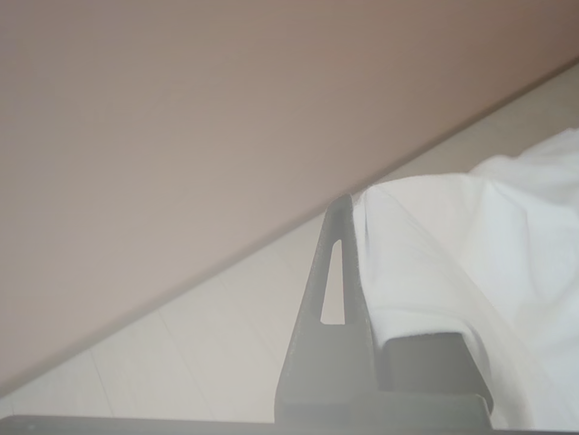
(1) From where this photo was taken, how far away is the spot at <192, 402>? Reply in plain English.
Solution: Depth: 1.029 m.
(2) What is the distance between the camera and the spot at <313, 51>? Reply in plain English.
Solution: About 0.988 m.
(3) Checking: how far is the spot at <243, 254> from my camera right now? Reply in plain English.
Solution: About 1.271 m.
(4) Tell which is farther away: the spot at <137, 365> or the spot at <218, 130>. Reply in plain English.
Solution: The spot at <137, 365>, I'd say.
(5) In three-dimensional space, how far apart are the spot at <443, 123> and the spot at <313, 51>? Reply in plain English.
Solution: Around 0.728 m.
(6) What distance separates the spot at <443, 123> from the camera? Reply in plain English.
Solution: Its depth is about 1.478 m.
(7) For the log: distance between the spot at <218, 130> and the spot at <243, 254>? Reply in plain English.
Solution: The distance is about 0.446 m.
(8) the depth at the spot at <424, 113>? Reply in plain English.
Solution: Looks like 1.377 m.
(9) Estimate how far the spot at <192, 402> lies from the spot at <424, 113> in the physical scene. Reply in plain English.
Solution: Around 1.174 m, point to point.
